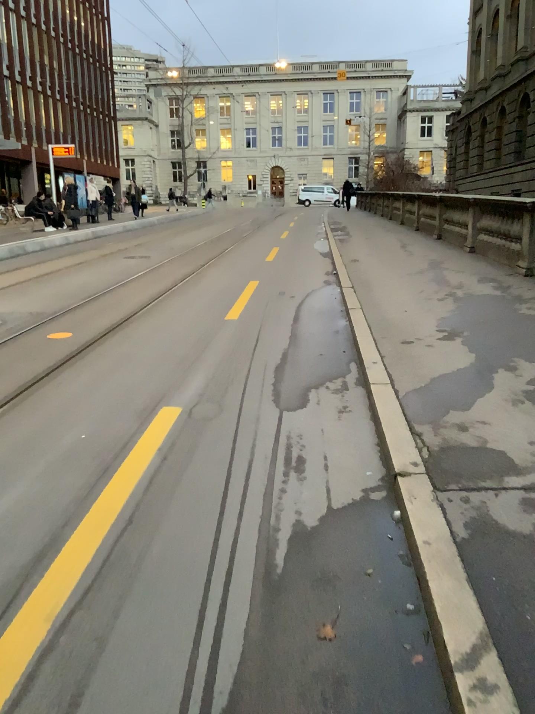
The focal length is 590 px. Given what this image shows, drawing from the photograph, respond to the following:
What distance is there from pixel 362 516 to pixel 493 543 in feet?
1.99

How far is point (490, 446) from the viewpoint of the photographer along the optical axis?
322 cm

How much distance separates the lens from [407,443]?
333 centimetres

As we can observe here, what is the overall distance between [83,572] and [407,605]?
127 cm

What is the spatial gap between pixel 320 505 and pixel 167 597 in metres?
0.91

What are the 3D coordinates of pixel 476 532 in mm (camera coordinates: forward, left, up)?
(2436, -863, -753)

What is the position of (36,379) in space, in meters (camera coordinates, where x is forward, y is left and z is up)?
(4.94, 1.92, -0.25)

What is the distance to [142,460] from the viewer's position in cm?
338

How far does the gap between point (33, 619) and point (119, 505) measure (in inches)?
31.8

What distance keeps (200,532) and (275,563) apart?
41 cm

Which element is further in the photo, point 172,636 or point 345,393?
point 345,393

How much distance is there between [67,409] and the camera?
4.20m

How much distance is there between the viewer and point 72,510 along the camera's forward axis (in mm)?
2867

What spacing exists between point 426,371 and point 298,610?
270cm

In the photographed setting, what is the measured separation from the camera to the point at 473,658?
180cm

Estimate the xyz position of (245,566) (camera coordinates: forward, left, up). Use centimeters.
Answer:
(242, 9, -88)

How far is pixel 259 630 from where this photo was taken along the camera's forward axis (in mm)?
2061

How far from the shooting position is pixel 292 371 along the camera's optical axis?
494 centimetres

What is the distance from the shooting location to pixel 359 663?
6.22 feet
